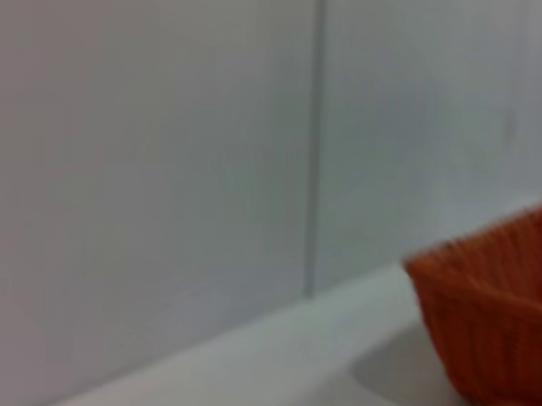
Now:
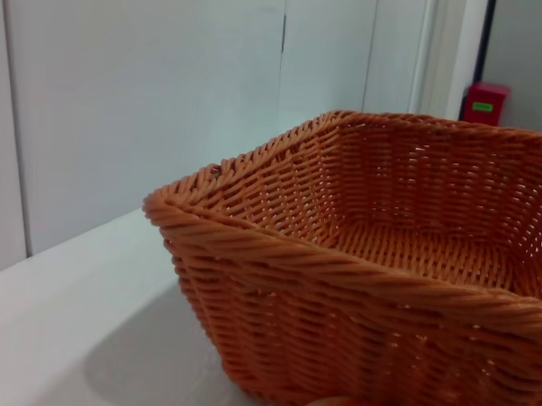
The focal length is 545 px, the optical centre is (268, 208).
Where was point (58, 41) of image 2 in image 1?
[338, 157]
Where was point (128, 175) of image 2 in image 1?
[374, 244]
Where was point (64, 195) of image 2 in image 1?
[332, 257]
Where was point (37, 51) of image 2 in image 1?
[325, 165]
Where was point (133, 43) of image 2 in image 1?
[383, 152]
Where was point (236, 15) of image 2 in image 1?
[461, 120]
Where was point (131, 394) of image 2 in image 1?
[385, 390]
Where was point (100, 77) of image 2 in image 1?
[361, 177]
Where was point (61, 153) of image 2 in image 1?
[333, 228]
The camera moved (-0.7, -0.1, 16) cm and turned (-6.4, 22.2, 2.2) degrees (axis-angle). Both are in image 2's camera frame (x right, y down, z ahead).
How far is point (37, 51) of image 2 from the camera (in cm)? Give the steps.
Match in image 1: (325, 165)
Lens distortion: small
Without the rotation = (325, 165) rotated by (6.4, -22.2, -2.2) degrees = (105, 101)
Shift in x = 105 - 37 = 68 px
Pixels from centre = 105 - 268 = -163 px
Depth = (focal length * move right - pixels from centre * move ahead) / shift = (545 * (-0.7) - (-163) * 16) / 68 = (-381.5 - (-2608)) / 68 = 2226.5 / 68 = 32.7 cm
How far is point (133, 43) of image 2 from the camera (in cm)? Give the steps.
Match in image 1: (383, 152)
Lens distortion: small
Without the rotation = (383, 152) rotated by (6.4, -22.2, -2.2) degrees = (166, 89)
Shift in y = 89 - 43 = 46 px
Pixels from centre = 89 - 208 = -119 px
Depth = (focal length * move down - pixels from centre * move ahead) / shift = (545 * (-0.1) - (-119) * 16) / 46 = (-54.5 - (-1904)) / 46 = 1849.5 / 46 = 40.2 cm
